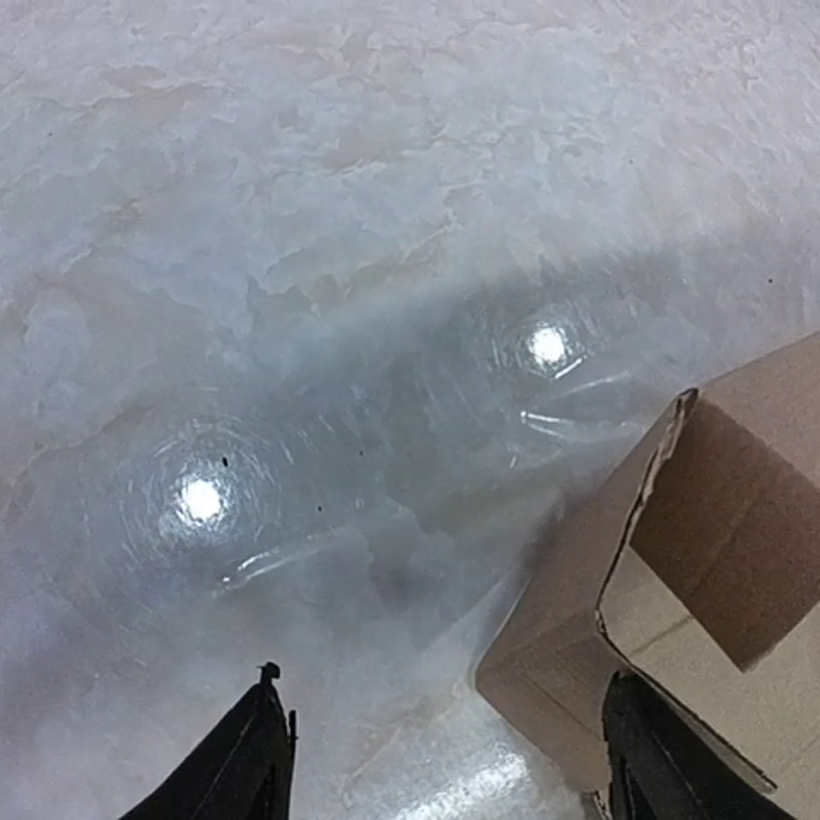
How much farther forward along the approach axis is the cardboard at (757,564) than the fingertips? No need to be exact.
0.02 m
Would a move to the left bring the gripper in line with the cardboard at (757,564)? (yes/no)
No
